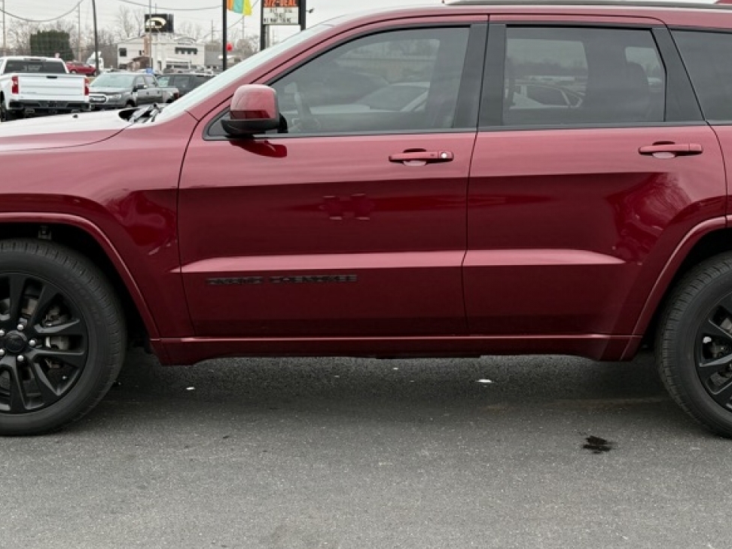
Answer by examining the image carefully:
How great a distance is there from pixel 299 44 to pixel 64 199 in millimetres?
1127

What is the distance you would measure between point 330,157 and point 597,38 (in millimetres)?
1228

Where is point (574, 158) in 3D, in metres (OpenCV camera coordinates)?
(0.82, -0.46, 4.04)

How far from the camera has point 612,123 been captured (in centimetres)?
413

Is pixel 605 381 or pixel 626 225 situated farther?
pixel 605 381

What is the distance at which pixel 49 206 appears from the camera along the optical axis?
4061 mm

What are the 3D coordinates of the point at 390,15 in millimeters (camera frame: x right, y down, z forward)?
(101, -1071, 4230)

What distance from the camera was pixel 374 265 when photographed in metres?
4.08

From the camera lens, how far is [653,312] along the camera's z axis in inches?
165

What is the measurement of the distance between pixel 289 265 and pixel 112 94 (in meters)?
30.5

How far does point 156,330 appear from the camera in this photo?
421 cm

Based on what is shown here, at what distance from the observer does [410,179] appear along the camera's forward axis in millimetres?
4021

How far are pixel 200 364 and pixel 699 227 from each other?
2.62 meters

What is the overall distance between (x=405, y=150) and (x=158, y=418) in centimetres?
160

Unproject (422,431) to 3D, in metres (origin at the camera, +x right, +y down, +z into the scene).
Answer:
(0.24, 0.66, 4.37)

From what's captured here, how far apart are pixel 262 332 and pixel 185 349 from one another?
0.33m

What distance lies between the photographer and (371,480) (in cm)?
385

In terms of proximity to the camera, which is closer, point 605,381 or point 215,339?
point 215,339

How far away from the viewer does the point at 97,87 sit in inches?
1351

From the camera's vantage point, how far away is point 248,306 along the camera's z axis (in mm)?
4136
